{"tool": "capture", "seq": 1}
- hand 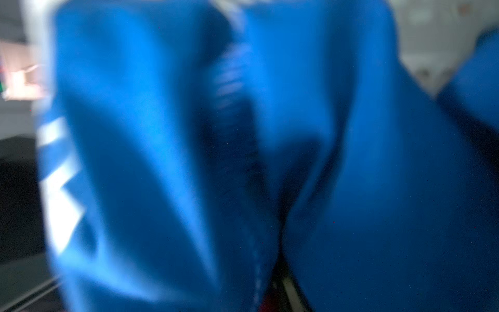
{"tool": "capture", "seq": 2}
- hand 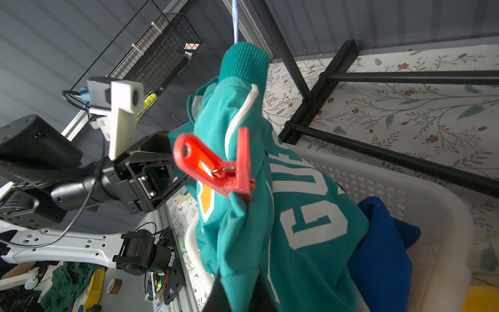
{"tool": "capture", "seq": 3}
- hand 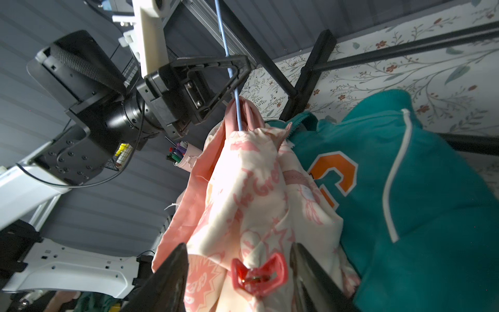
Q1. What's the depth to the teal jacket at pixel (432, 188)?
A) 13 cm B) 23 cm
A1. A

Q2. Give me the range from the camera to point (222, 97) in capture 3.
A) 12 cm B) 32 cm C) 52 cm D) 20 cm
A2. D

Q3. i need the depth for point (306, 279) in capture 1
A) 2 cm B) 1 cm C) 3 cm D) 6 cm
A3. D

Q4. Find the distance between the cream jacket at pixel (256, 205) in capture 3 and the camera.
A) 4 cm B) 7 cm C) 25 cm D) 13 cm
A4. D

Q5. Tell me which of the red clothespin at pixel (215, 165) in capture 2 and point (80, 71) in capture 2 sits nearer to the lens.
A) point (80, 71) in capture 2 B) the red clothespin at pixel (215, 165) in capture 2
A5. B

